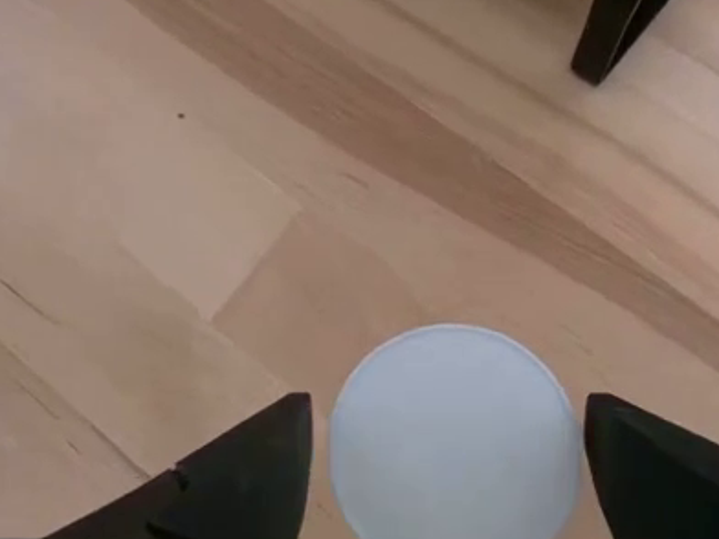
Q1. How far is the white cap at pixel (453, 429) from me, looking through this camera?
A: 18 centimeters
B: 11 centimeters
A1. B

